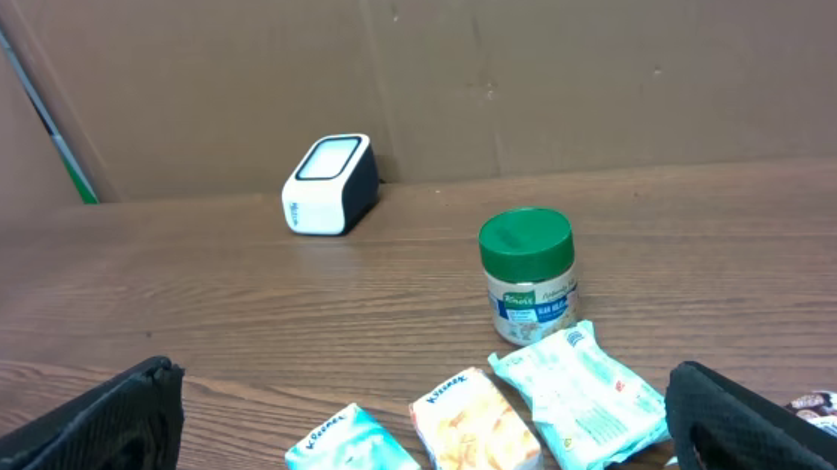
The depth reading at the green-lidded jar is 31.4 centimeters.
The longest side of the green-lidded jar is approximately 9.3 centimeters.
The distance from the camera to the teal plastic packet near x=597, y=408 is 26.1 centimeters.
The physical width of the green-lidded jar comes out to 6.0 centimeters.
